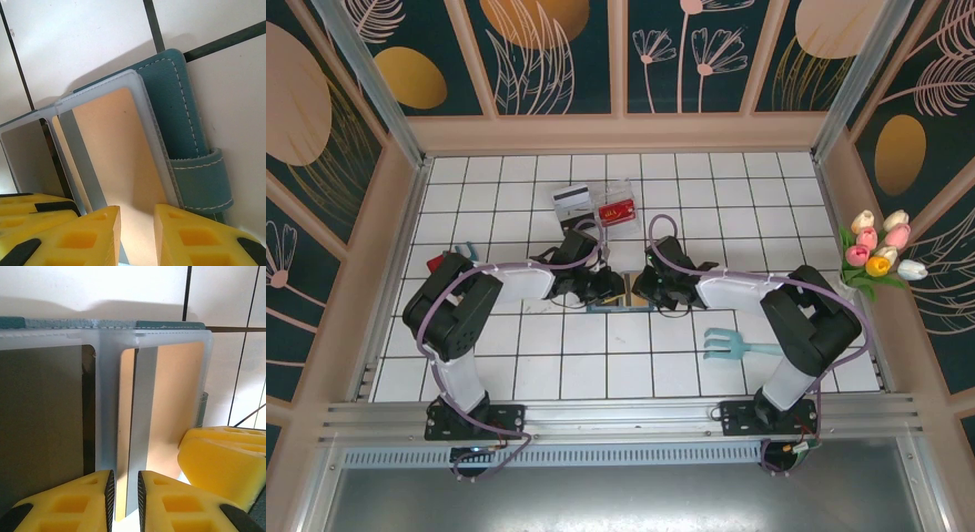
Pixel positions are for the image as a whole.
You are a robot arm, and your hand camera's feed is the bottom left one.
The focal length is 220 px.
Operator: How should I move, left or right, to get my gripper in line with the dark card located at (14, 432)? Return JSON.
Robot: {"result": "left"}
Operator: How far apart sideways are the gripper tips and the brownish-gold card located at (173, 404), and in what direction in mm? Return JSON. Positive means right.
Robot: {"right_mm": 23}
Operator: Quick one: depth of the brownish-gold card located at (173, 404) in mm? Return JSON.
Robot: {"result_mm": 108}
